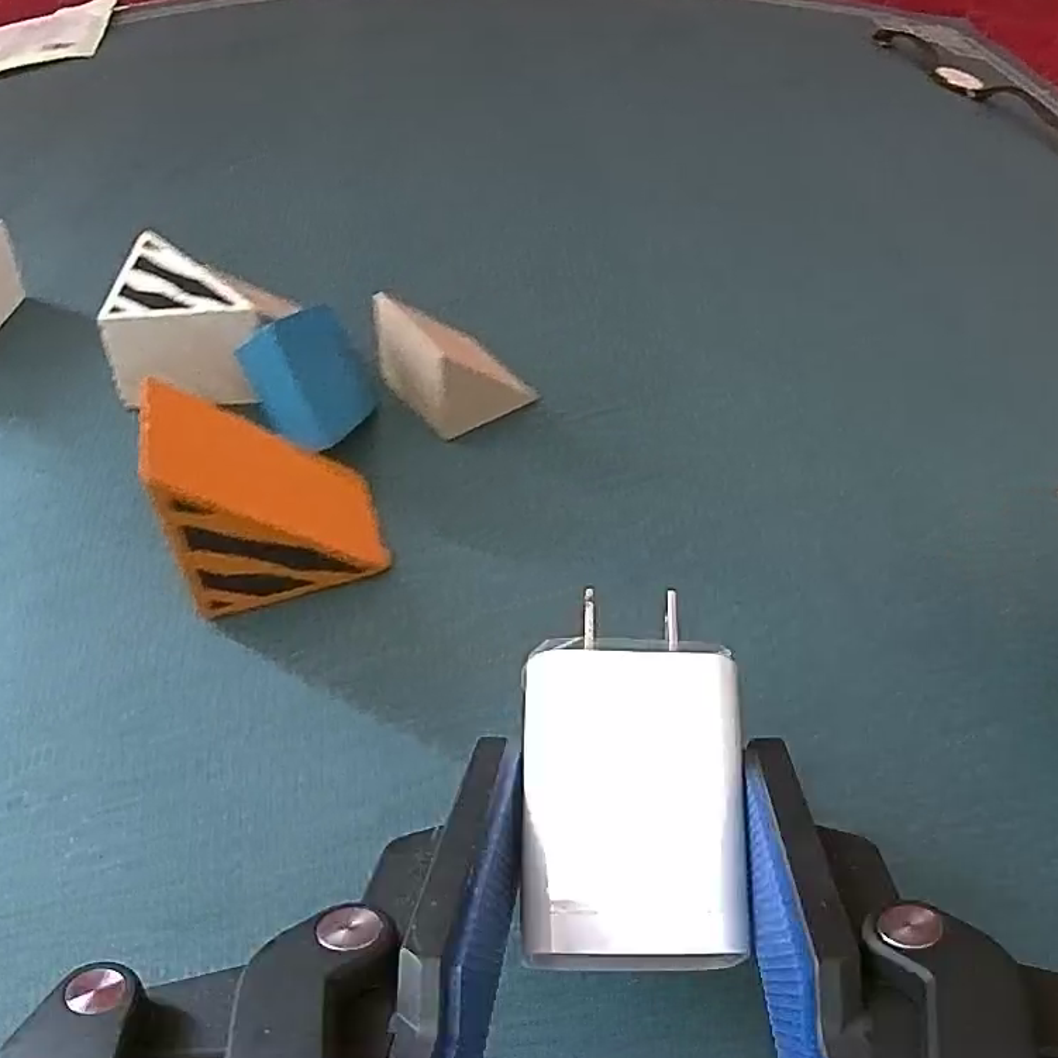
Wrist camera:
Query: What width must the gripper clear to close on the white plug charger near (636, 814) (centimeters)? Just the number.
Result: 2.9
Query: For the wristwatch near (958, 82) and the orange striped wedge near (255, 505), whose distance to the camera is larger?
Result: wristwatch
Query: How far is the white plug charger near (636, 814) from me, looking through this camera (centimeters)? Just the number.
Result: 10.7
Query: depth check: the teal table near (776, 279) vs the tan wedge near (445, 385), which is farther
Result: teal table
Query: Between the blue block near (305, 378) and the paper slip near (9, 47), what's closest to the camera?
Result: blue block
